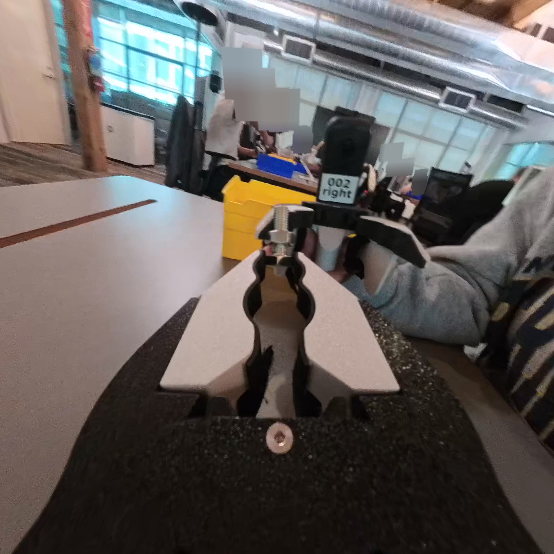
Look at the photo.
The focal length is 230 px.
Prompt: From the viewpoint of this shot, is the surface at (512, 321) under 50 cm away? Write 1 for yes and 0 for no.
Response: 1

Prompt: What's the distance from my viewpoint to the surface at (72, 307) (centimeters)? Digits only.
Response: 21.2

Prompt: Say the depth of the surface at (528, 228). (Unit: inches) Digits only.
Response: 11.4

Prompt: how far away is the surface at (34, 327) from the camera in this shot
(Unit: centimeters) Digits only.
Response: 18.4

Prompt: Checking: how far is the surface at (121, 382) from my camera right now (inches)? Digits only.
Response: 2.5

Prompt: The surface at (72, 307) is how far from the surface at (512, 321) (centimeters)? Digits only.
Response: 47.4

